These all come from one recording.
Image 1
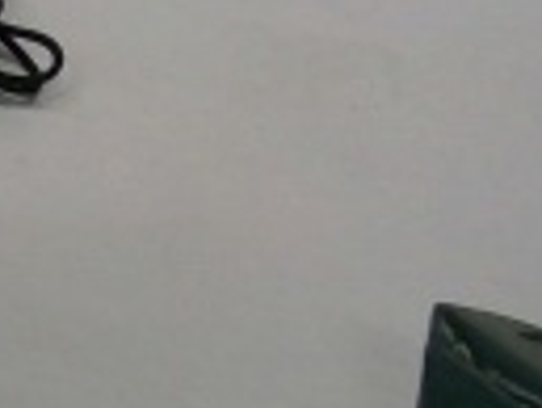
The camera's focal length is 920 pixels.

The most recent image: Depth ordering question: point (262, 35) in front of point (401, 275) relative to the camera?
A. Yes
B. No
B.
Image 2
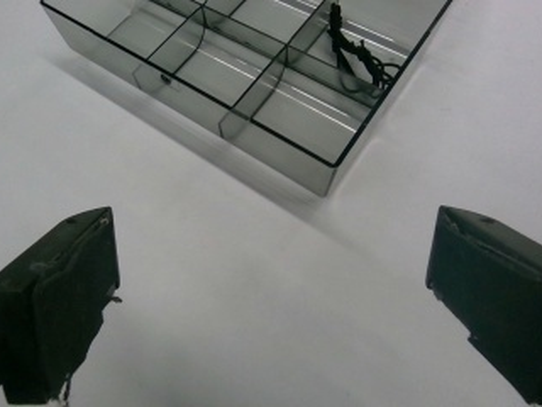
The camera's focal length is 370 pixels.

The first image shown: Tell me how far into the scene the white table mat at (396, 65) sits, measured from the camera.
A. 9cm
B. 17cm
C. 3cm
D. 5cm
B.
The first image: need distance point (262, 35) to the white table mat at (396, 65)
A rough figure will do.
2cm
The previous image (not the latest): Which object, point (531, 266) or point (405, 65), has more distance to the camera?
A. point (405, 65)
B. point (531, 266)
A.
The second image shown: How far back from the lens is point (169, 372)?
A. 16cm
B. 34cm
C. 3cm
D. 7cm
A.
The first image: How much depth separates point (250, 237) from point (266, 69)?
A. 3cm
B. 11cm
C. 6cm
A.
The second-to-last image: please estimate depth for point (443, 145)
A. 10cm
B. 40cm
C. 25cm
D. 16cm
D.
